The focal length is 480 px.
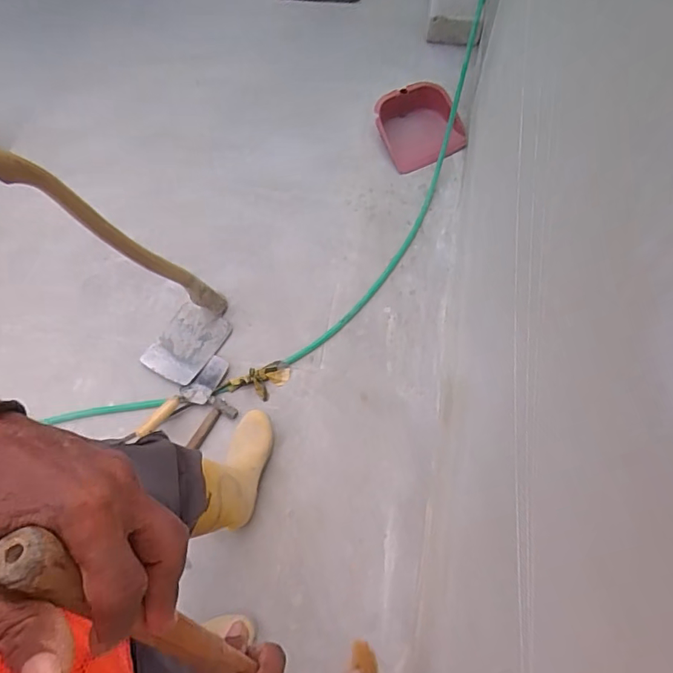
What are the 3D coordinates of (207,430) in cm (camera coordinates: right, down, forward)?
(-32.8, 23.9, 123.6)

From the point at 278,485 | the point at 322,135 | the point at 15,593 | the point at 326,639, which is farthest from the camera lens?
the point at 322,135

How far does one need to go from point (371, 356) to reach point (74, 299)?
0.88 m

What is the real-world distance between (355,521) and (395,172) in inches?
42.11

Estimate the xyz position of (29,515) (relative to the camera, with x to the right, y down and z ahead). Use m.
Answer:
(-0.137, 0.080, 0.216)

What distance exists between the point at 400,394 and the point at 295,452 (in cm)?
30.8

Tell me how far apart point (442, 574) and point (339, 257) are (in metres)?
0.89

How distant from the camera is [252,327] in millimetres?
1361

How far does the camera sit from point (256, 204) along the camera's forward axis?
158.4 cm

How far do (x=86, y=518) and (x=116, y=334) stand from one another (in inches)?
49.25

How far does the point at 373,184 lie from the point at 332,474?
90.4 cm

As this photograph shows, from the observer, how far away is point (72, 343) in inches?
53.32

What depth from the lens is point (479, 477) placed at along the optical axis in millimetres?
1133

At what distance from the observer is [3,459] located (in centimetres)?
23.1

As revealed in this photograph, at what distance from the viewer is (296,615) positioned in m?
1.08

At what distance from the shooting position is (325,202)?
151.1 centimetres

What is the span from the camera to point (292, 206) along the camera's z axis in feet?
5.08

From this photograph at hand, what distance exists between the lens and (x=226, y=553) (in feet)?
3.71

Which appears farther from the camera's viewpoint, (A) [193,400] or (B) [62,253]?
(B) [62,253]

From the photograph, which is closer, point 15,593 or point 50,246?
point 15,593

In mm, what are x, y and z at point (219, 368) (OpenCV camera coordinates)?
(-312, 85, 1291)

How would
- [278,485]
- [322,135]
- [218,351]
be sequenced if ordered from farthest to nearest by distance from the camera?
[322,135]
[218,351]
[278,485]

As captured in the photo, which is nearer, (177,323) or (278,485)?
(278,485)
